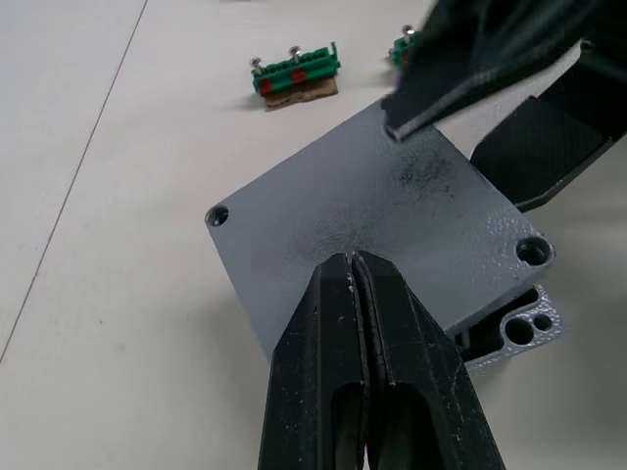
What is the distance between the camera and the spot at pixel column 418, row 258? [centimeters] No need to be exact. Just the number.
11
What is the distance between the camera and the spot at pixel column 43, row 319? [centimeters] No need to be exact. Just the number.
19
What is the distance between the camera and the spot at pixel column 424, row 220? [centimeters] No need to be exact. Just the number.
11
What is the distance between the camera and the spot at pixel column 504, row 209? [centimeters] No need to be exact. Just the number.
10
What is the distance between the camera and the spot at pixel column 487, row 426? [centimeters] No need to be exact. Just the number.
6
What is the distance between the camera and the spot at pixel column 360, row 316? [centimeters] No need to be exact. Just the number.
7
